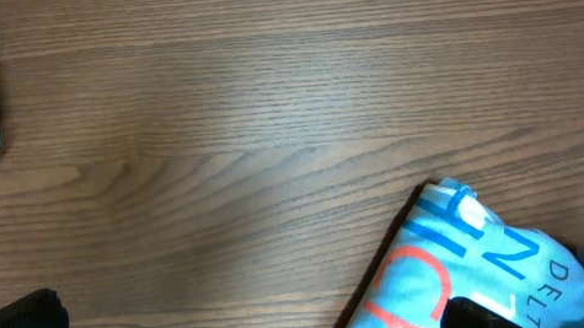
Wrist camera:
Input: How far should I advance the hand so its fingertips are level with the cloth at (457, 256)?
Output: Roughly 166 mm.
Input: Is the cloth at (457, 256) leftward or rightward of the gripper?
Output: Right.
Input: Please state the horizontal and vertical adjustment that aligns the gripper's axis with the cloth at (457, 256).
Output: 152 mm right, then 114 mm down.
